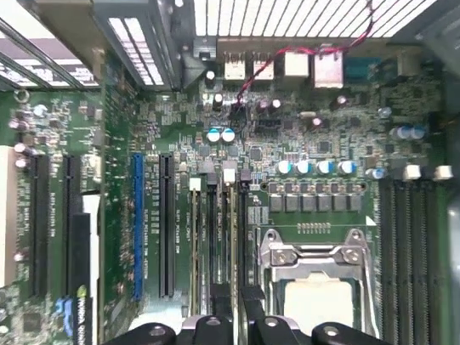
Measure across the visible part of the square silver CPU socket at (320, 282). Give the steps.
True size: about 7.3 cm
Opposite edges: (262, 282), (373, 282)
Size in pixels = 373 - 262 = 111 px
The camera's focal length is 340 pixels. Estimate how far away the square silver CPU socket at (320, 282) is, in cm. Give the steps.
Depth = focal length * true size / size in pixels = 340 * 7.3 / 111 = 22.4 cm
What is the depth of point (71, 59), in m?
0.170
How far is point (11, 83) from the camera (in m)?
0.207
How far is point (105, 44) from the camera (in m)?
0.149
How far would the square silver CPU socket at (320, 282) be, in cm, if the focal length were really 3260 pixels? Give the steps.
Depth = focal length * true size / size in pixels = 3260 * 7.3 / 111 = 214.4 cm
